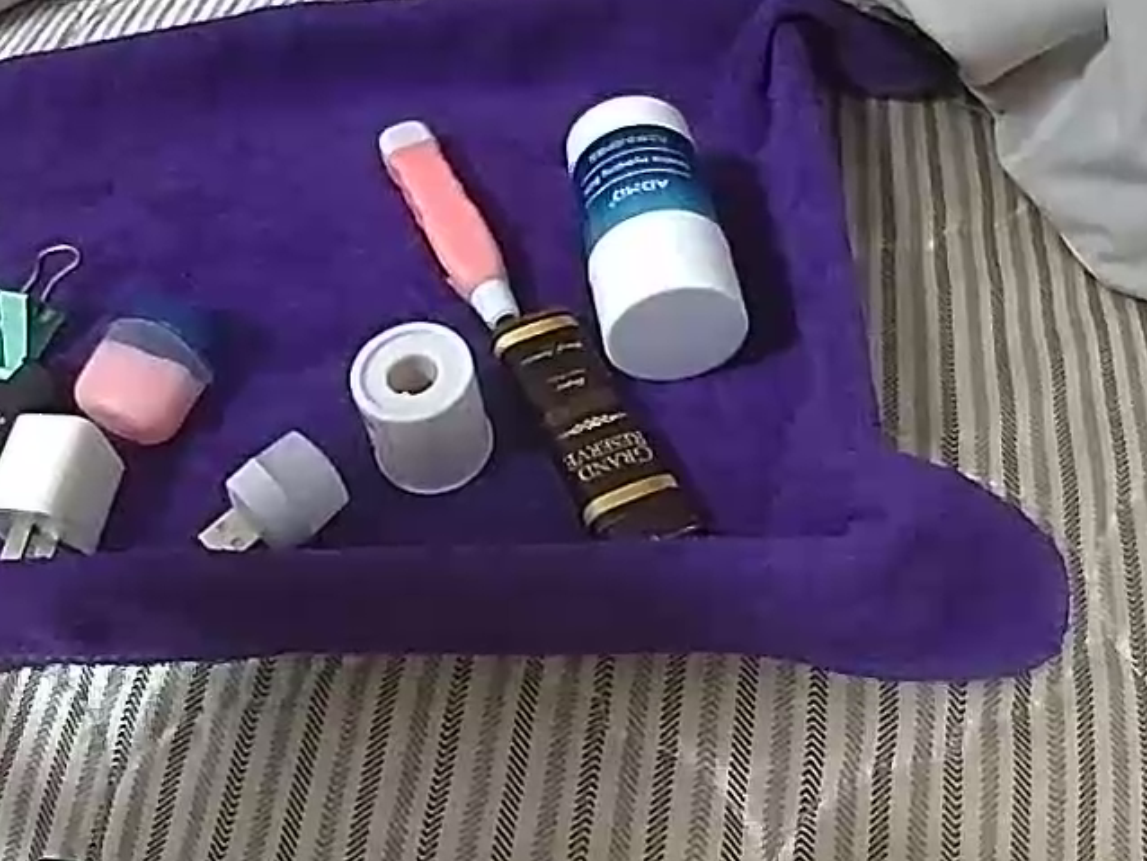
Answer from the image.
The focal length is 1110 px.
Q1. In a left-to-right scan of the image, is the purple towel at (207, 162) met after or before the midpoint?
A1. Before.

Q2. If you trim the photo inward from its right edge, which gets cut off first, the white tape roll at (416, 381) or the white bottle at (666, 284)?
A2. The white bottle.

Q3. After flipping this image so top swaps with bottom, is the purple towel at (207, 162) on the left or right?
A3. Left.

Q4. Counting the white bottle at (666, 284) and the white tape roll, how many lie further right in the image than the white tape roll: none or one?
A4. One.

